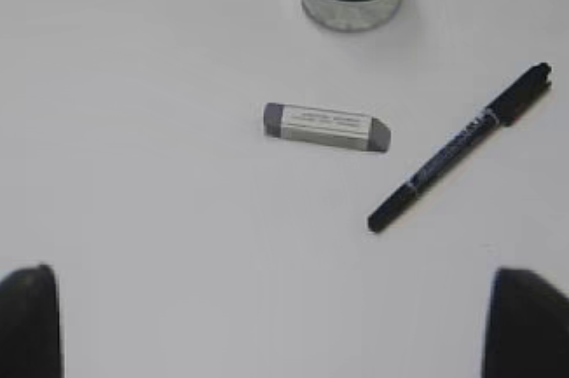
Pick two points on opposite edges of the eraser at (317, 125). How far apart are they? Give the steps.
Actual span ≈ 6.5 cm
Opposite edges: (263, 118), (389, 136)
Span in the image = √((389 − 263)² + (136 − 118)²) = 127 px
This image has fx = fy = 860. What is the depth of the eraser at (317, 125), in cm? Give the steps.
Distance = focal length × actual span / span in the image = 860 × 6.5 / 127 = 44.0 cm
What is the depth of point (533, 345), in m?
0.100
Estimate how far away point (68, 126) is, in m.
0.454
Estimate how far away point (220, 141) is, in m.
0.444
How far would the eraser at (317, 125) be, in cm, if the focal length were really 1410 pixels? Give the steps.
Distance = focal length × actual span / span in the image = 1410 × 6.5 / 127 = 72.2 cm
